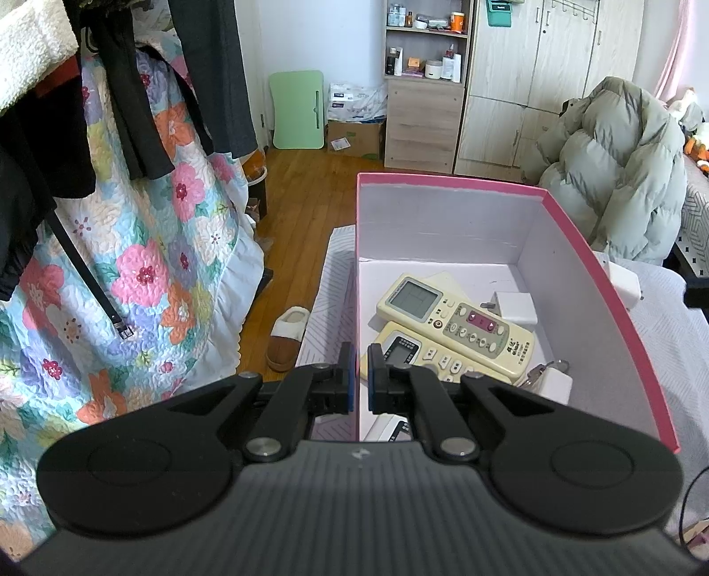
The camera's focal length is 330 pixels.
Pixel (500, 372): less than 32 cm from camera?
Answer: Yes
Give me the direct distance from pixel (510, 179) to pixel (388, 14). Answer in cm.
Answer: Roughly 130.0 cm
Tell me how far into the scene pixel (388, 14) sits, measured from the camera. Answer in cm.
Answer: Roughly 144.2 cm
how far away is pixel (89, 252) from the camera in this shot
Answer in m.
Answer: Roughly 0.476 m
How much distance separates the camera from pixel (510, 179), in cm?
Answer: Roughly 197.6 cm
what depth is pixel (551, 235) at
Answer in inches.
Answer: Roughly 11.7 in
